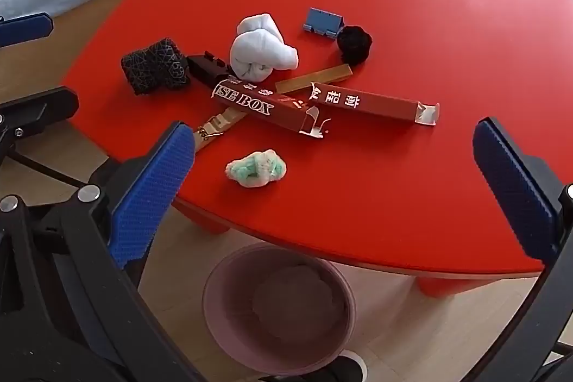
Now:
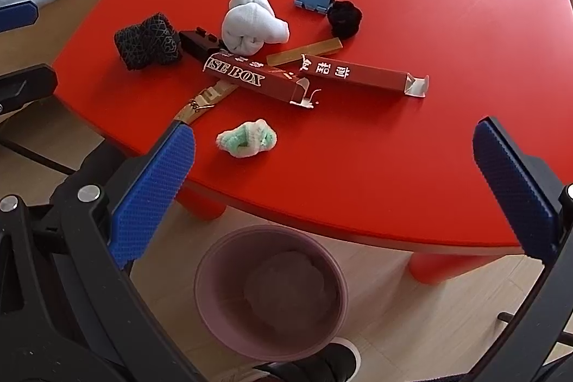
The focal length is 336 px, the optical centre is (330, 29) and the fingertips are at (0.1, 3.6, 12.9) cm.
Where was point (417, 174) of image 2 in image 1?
[426, 202]
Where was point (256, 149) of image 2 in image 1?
[265, 180]
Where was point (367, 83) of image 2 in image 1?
[378, 112]
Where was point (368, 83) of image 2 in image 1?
[378, 113]
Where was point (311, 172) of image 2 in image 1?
[320, 202]
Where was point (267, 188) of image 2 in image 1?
[277, 218]
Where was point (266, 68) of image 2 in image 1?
[275, 96]
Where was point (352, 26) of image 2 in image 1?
[362, 52]
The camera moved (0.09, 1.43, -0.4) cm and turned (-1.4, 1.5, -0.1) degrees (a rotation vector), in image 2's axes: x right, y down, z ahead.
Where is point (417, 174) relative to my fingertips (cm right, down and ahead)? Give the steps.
Match in image 1: (426, 202)
Lens distortion: too large to triangulate
Estimated depth ~ 19.3 cm
Right of the camera ~ 5.5 cm
Down from the camera ~ 9.1 cm
Offset = (right, down, depth) - fingertips = (5.5, 9.1, 19.3) - (0.1, 3.6, 12.9) = (5.4, 5.5, 6.4) cm
Between the fingers? no
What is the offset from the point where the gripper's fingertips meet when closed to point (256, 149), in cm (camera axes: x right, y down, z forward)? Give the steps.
Match in image 1: (265, 180)
Lens distortion: too large to triangulate
Estimated depth ~ 19.5 cm
Right of the camera ~ -4.6 cm
Down from the camera ~ 7.5 cm
Offset = (right, down, depth) - fingertips = (-4.6, 7.5, 19.5) - (0.1, 3.6, 12.9) = (-4.7, 3.9, 6.6) cm
Between the fingers? no
